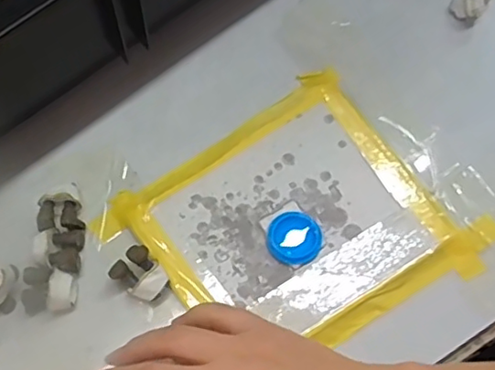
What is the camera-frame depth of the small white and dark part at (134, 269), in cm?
32.6
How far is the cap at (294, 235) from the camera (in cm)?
33.2
